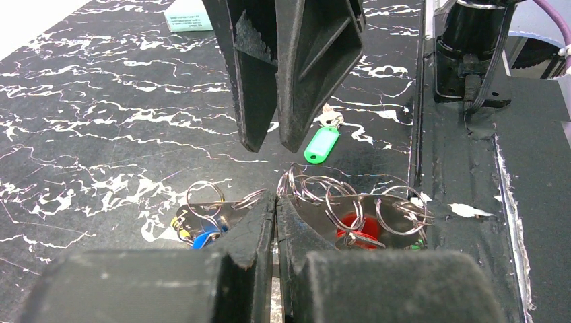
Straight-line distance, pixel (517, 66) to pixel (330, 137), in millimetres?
242
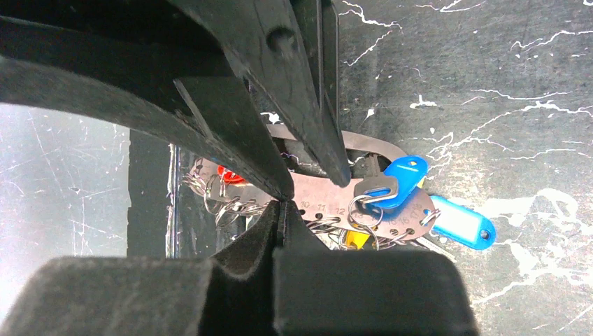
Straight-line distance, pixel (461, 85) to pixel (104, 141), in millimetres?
319
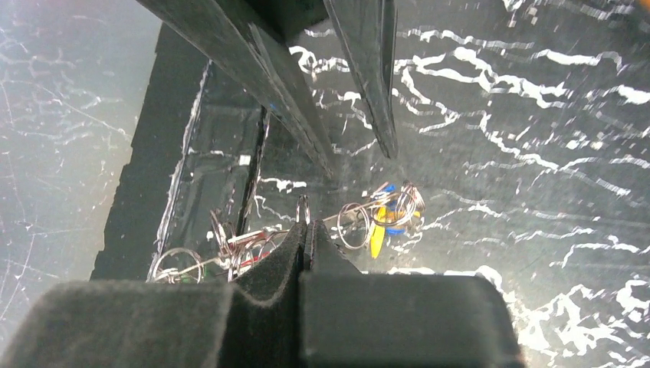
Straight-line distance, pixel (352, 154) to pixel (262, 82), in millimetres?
184
